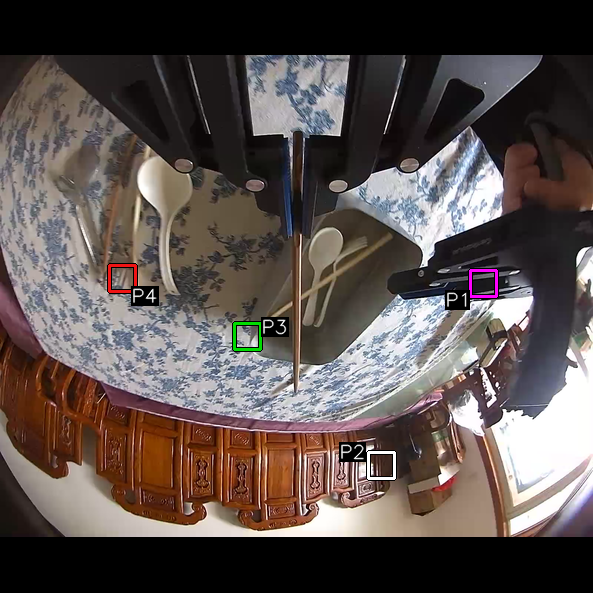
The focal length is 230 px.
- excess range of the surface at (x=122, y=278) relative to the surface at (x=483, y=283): 0.089m
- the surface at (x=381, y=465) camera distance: 1.309m
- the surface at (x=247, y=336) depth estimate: 0.332m
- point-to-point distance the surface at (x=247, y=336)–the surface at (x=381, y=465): 1.821m
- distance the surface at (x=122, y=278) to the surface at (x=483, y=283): 0.394m
